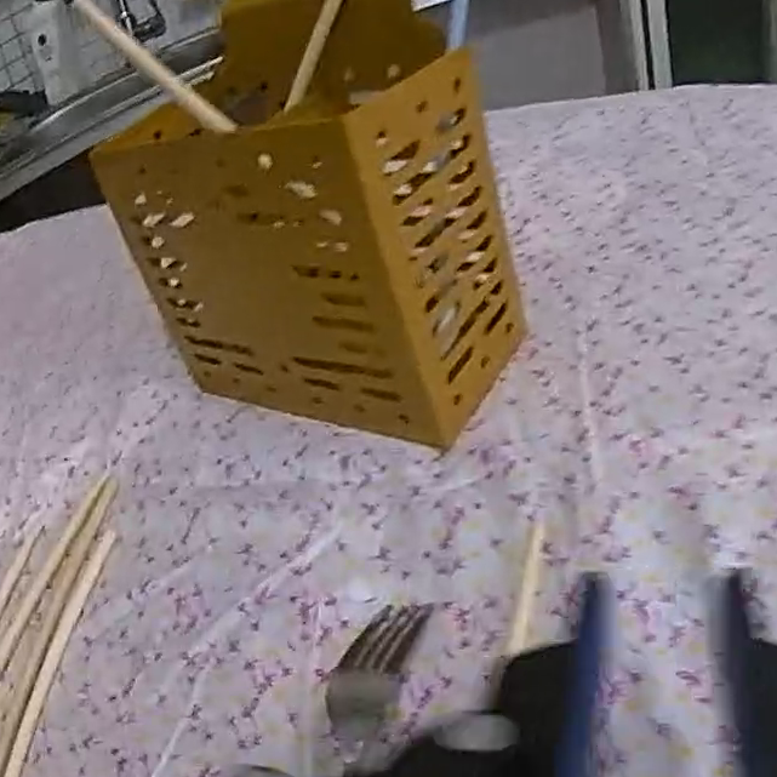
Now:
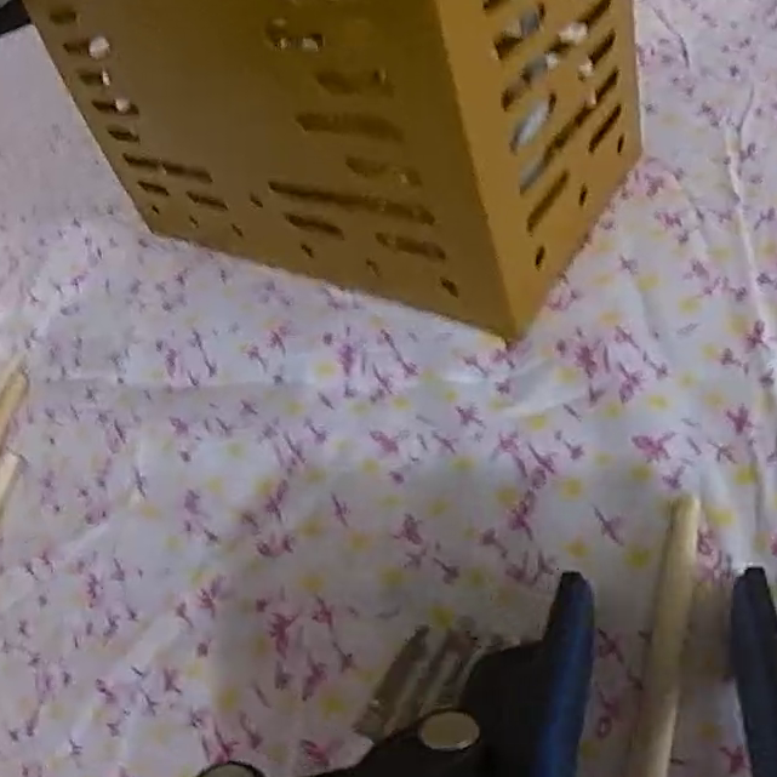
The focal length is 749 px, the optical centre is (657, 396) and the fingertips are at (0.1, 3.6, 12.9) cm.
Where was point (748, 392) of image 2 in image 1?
[575, 465]
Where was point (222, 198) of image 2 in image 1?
[259, 366]
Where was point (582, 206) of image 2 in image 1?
[484, 368]
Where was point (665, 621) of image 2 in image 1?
[523, 588]
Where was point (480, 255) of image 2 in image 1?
[421, 399]
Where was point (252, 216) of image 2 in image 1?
[281, 378]
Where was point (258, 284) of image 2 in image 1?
[285, 423]
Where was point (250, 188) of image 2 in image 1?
[279, 360]
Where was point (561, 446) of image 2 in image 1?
[469, 503]
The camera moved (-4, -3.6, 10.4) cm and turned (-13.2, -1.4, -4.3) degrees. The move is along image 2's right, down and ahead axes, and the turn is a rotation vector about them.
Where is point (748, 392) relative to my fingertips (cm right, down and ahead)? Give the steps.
Match in image 1: (575, 465)
Lens distortion: small
Without the rotation = (575, 465) rotated by (13.2, 1.4, 4.3) degrees = (595, 286)
Shift in x = 595 - 748 = -153 px
Pixels from centre = 595 - 657 = -62 px
Depth = (focal length * move right - pixels from centre * move ahead) / shift = (749 * (-4) - (-62) * 10.4) / (-153) = (-2996 - (-644.8)) / (-153) = -2351.2 / (-153) = 15.4 cm
Right of the camera = (x - centre x) * depth / focal length = (748 - 657) * 15.4 / 749 = 1.9 cm
Down from the camera = (y - centre y) * depth / focal length = (392 - 396) * 15.4 / 749 = -0.1 cm
Offset = (right, down, depth) - fingertips = (1.9, -0.1, 15.4) - (0.1, 3.6, 12.9) = (1.8, -3.7, 2.5) cm
If I closed now, would that point be between the fingertips? no
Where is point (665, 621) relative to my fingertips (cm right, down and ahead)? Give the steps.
Match in image 1: (523, 588)
Lens distortion: small
Without the rotation = (523, 588) rotated by (13.2, 1.4, 4.3) degrees = (538, 402)
Shift in y = 402 - 621 = -219 px
Pixels from centre = 402 - 396 = 6 px
Depth = (focal length * move down - pixels from centre * move ahead) / shift = (749 * (-3.6) - 6 * 10.4) / (-219) = (-2696.4 - 62.4) / (-219) = -2758.8 / (-219) = 12.6 cm
Right of the camera = (x - centre x) * depth / focal length = (665 - 657) * 12.6 / 749 = 0.1 cm
Down from the camera = (y - centre y) * depth / focal length = (621 - 396) * 12.6 / 749 = 3.8 cm
Offset = (right, down, depth) - fingertips = (0.1, 3.8, 12.6) - (0.1, 3.6, 12.9) = (0.0, 0.2, -0.3) cm
If I closed now, would that point be between the fingertips? yes
